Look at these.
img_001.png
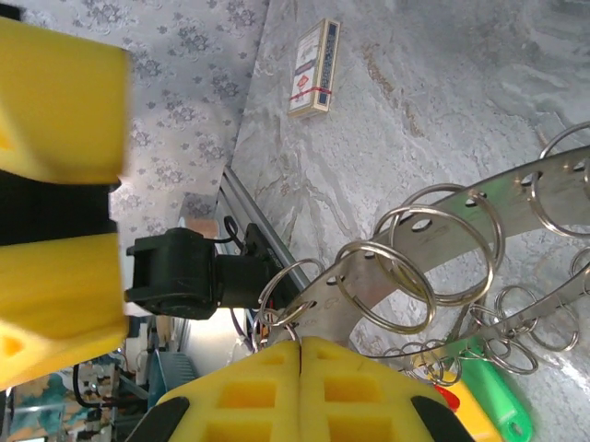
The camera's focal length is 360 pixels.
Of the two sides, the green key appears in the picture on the right.
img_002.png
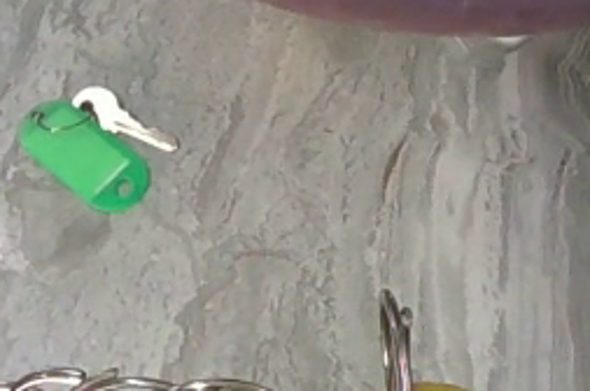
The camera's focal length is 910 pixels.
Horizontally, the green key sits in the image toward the left.
